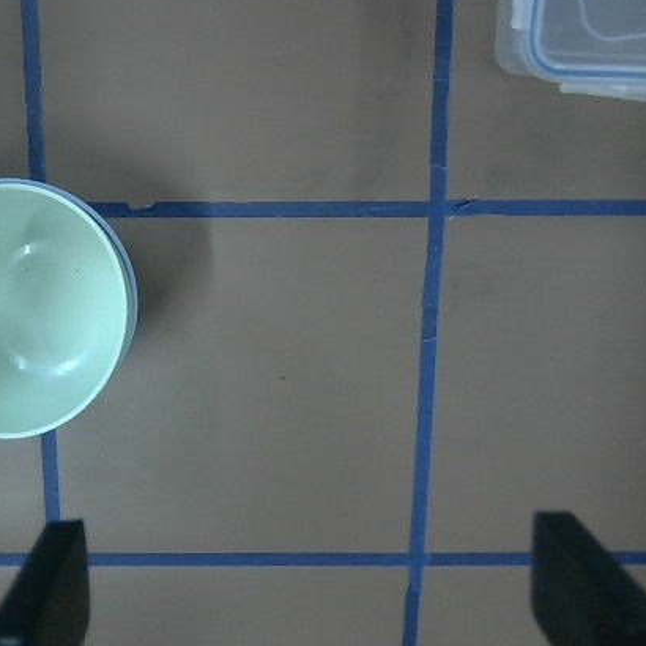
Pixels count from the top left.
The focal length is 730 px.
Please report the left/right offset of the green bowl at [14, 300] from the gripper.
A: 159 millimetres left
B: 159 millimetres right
A
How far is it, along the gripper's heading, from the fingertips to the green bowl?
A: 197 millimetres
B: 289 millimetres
B
